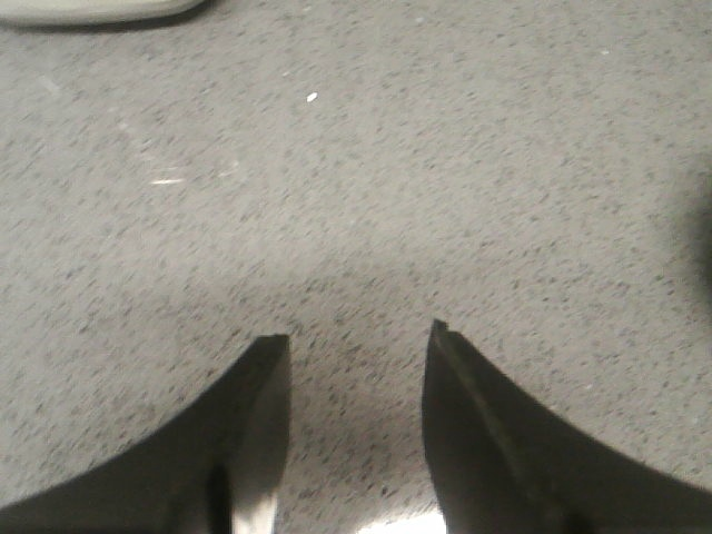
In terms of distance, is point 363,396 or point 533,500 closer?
point 533,500

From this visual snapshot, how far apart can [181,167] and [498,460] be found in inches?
9.50

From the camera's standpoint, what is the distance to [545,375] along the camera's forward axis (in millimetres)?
256

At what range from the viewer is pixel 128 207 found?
271 mm

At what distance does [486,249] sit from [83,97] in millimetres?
225

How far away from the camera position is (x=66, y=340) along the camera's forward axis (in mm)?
247

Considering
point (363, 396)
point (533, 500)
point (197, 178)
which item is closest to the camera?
point (533, 500)

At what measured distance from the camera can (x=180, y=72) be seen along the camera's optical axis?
30.0 centimetres

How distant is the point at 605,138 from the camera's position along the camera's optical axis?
1.000ft

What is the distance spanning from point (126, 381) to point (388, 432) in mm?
118

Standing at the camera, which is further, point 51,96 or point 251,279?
point 51,96

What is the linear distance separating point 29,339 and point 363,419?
0.15 meters

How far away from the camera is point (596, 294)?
0.27m

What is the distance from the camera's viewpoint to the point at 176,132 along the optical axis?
287 mm

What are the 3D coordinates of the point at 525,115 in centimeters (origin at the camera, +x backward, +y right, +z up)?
(-30.6, 9.4, 7.1)

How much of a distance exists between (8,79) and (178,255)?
0.14 meters

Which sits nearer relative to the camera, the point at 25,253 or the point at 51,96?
the point at 25,253

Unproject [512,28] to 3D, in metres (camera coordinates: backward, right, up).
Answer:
(-0.327, 0.092, 0.127)

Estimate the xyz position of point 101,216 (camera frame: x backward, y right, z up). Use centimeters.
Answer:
(-26.8, -12.5, 1.3)

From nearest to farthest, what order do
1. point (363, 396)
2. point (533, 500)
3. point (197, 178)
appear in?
point (533, 500), point (363, 396), point (197, 178)

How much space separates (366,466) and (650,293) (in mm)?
164

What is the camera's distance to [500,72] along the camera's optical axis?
1.034ft

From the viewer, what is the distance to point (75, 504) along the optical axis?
0.200ft
